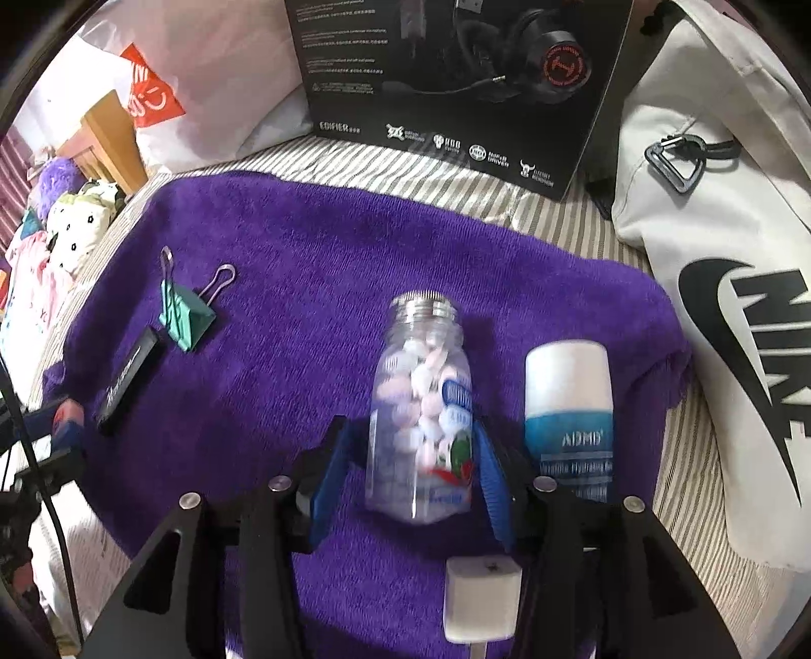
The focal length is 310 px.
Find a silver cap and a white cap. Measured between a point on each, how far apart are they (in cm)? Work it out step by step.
Silver cap: pixel (415, 305), depth ≈ 11.5 cm
White cap: pixel (567, 374), depth ≈ 10.0 cm
Difference in the image plane ≈ 5.9 cm
Depth difference = 11.5 − 10.0 = 1.5 cm
Straight-line distance = √(difference in the image plane² + depth difference²) = √(5.9² + 1.5²) = 6.1 cm
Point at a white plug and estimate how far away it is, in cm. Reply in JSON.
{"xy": [482, 586], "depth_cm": 7.9}
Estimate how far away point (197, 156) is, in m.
0.192
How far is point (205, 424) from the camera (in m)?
0.127
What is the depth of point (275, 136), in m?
0.209
